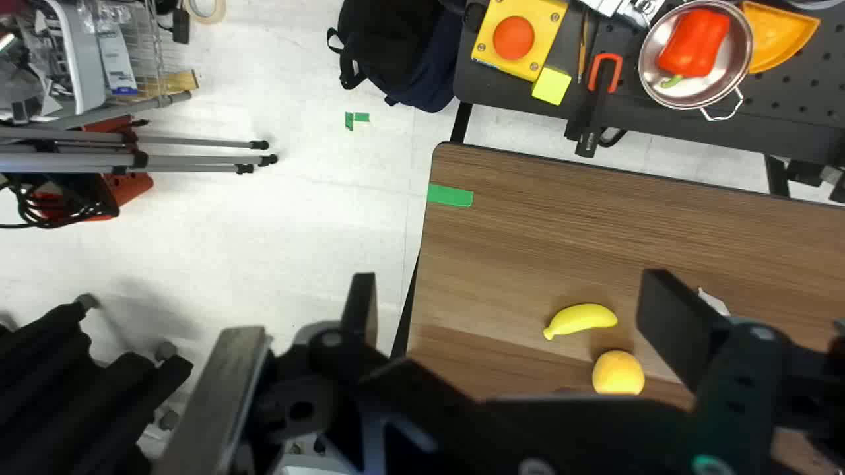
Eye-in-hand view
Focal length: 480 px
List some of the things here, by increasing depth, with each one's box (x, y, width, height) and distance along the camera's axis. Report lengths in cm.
- red bell pepper: [656, 9, 74, 79]; 49.2 cm
- orange plastic bowl: [742, 1, 79, 72]; 49.4 cm
- yellow sticky note: [531, 67, 41, 39]; 55.9 cm
- green tape: [427, 183, 46, 25]; 66.0 cm
- yellow banana: [543, 303, 75, 37]; 66.8 cm
- black backpack: [327, 0, 135, 112]; 93.5 cm
- gray tripod: [0, 127, 278, 47]; 105.8 cm
- black office chair: [0, 297, 193, 178]; 154.3 cm

